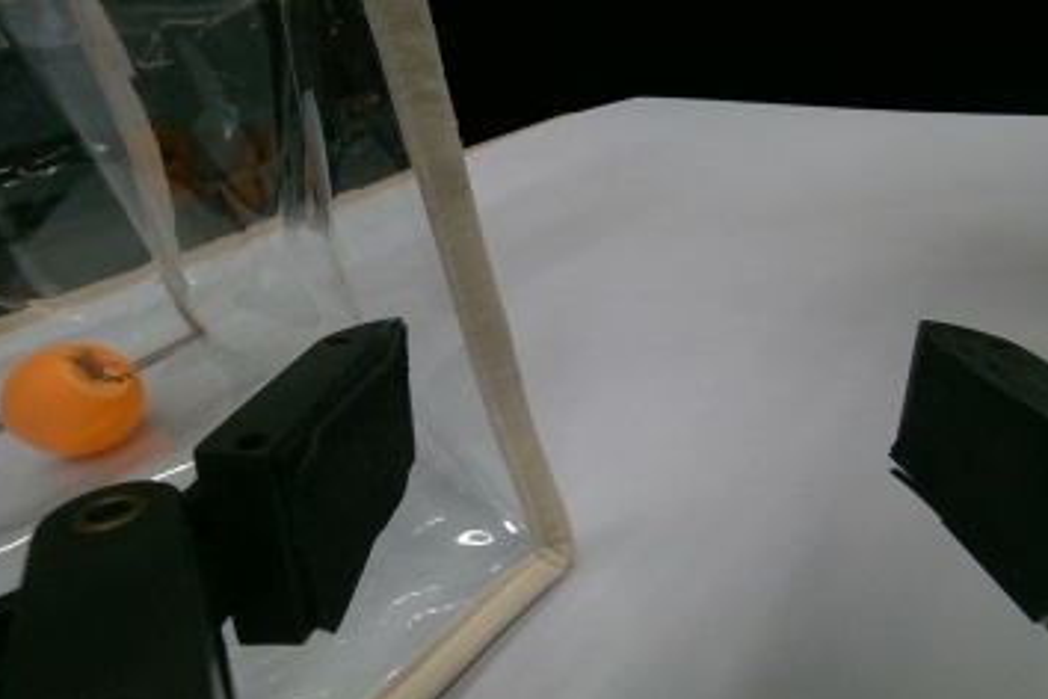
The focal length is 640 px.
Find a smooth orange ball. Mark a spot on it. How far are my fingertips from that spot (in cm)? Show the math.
Where the fingertips would meet: at (671, 392), depth ≈ 11.2 cm
Smooth orange ball: at (75, 395), depth ≈ 21.8 cm
Ahead = object depth - fingertip depth = 21.8 - 11.2 = 10.6 cm
Right of the fingertips ≈ -19.4 cm
Down from the fingertips ≈ 0.8 cm
Straight-line distance = √(ahead² + right² + down²) = √(10.6² + (-19.4)² + 0.8²) = 22.1 cm
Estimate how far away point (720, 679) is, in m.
0.143
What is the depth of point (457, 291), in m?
0.138
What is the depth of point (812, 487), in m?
0.192
